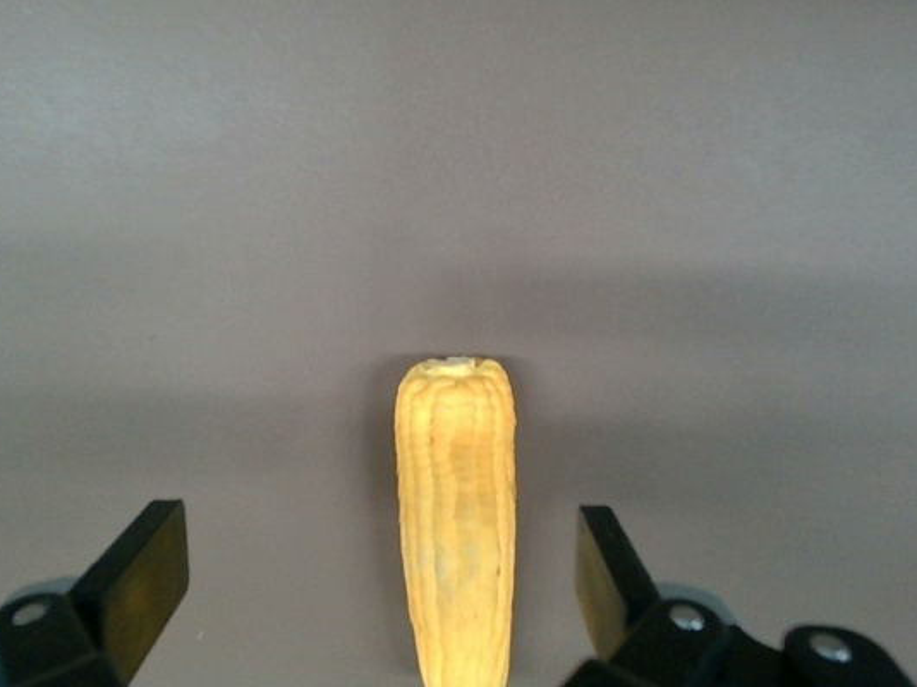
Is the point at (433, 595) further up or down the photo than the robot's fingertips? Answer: down
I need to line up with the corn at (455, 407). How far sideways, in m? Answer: right: 0.021 metres
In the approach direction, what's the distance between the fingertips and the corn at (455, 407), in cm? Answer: 9.0 centimetres
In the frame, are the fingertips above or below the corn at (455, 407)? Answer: below
